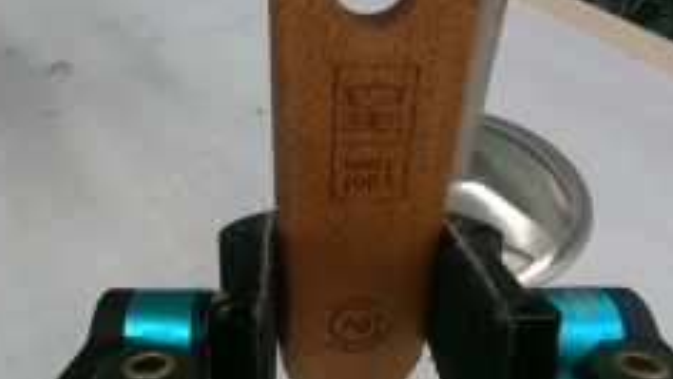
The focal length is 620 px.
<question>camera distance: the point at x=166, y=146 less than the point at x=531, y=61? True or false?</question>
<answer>true</answer>
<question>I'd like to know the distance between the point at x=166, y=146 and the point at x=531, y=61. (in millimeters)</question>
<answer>255 mm</answer>
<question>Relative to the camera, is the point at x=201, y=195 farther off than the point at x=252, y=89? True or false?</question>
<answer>false</answer>
